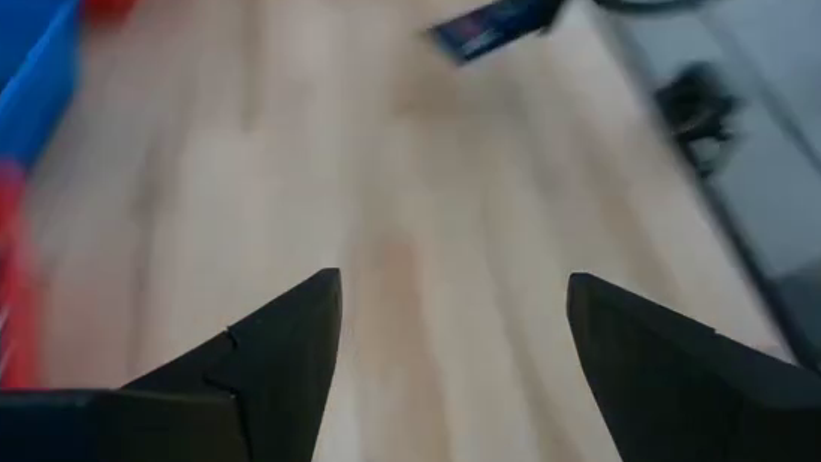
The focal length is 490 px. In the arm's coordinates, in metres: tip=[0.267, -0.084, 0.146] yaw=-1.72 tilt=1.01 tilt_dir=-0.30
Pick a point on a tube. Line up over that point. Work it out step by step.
Tube: pixel (497, 26)
Where the gripper would land: (369, 418)
Error right in the image ≈ 0.078 m
Error up in the image ≈ 0.276 m
Image right, in the arm's axes = (cos(yaw), sin(yaw)) = (cos(-1.72), sin(-1.72)) = (-0.149, -0.989)
Image up, in the arm's axes = (-sin(yaw), cos(yaw)) = (0.989, -0.149)
Move = error right * image right + error up * image up = 0.078 * (-0.149, -0.989) + 0.276 * (0.989, -0.149) = (0.261, -0.118) m
New position = tip + move = (0.267, -0.084) + (0.261, -0.118) = (0.528, -0.202) m
Distance to move = sqrt(0.261^2 + (-0.118)^2) = 0.286 m
Lined up to begin with (within 0.02 m)? 0.286 >= 0.02, so no
